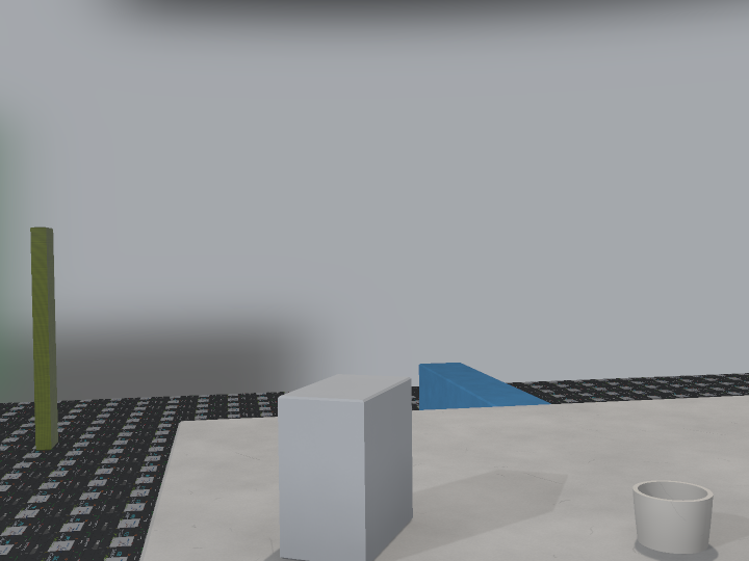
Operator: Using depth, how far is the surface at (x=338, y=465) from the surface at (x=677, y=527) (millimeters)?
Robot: approximately 132 mm
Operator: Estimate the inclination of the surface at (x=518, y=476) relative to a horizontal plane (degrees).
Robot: approximately 0 deg
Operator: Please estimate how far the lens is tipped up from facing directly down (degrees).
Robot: approximately 88 deg
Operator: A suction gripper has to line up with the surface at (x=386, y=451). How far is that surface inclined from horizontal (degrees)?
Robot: approximately 90 deg
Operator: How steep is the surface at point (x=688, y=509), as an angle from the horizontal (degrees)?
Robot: approximately 87 deg
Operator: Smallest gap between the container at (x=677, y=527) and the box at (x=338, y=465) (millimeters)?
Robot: approximately 92 mm
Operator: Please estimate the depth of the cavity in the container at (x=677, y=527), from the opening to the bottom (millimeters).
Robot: approximately 15 mm
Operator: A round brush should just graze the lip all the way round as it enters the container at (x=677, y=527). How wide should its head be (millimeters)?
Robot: approximately 26 mm
